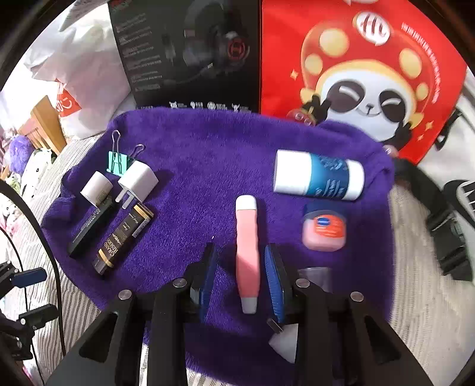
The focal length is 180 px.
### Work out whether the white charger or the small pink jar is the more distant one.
the white charger

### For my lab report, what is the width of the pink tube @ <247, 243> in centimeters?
1.6 cm

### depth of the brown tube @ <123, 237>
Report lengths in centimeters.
13.2 cm

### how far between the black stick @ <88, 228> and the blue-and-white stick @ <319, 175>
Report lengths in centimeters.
21.4 cm

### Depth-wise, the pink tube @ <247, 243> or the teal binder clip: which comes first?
the pink tube

